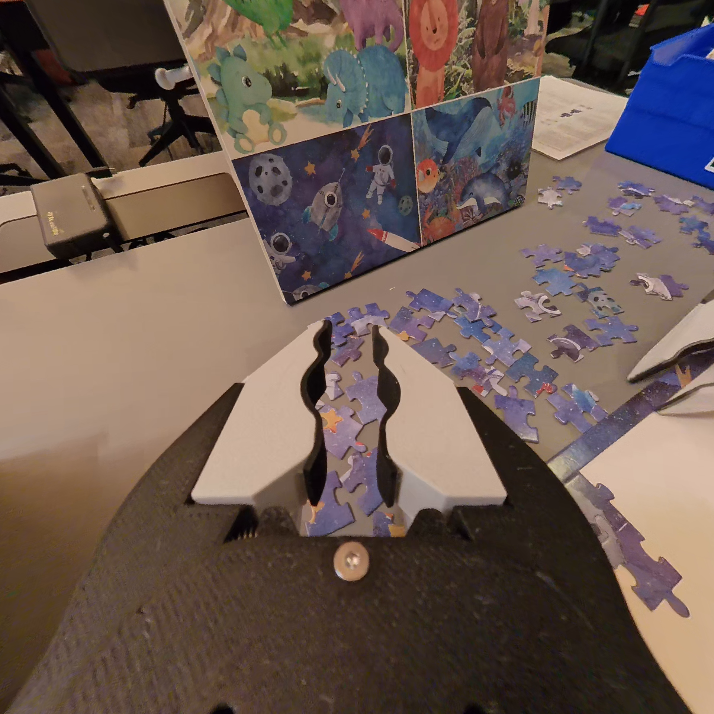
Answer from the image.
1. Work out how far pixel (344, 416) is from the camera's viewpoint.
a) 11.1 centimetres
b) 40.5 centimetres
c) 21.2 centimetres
c)
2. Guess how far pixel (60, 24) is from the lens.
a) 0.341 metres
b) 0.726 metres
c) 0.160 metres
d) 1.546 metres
c)
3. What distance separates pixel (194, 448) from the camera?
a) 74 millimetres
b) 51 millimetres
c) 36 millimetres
a)
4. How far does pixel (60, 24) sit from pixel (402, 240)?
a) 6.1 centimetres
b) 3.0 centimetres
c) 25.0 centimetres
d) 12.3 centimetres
c)
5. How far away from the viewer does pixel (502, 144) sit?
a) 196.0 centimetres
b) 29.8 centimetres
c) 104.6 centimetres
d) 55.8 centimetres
b)
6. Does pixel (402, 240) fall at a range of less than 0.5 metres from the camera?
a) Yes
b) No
a)
